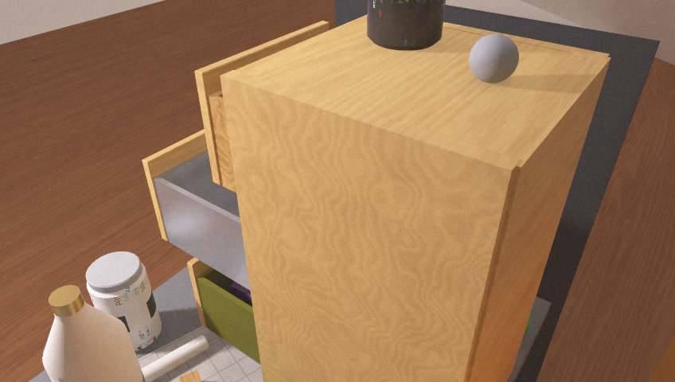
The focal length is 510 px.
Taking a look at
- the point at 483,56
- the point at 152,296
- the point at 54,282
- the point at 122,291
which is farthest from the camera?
the point at 54,282

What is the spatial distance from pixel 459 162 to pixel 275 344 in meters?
0.416

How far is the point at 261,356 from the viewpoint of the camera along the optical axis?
0.715 meters

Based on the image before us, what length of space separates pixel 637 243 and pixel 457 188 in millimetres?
2233

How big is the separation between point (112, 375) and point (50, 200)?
7.469ft

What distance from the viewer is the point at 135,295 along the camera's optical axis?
785mm

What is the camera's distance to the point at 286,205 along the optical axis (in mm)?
513

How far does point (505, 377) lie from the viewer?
0.750 meters

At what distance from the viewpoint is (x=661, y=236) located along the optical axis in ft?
7.433

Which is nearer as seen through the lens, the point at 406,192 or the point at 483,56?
the point at 406,192

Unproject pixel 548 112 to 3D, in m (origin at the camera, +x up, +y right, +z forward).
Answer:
(0.064, 0.172, 0.414)

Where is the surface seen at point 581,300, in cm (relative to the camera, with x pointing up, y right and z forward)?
(-42.1, 93.8, 195.6)

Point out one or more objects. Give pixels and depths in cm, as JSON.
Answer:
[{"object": "ball", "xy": [493, 58], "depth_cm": 43.5}, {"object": "jar", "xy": [125, 295], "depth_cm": 77.1}]

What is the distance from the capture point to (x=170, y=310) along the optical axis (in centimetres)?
91.6

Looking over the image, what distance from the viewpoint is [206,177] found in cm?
79.8

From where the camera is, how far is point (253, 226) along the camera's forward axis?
567mm

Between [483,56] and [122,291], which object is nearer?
[483,56]

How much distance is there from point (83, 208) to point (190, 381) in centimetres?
196.7
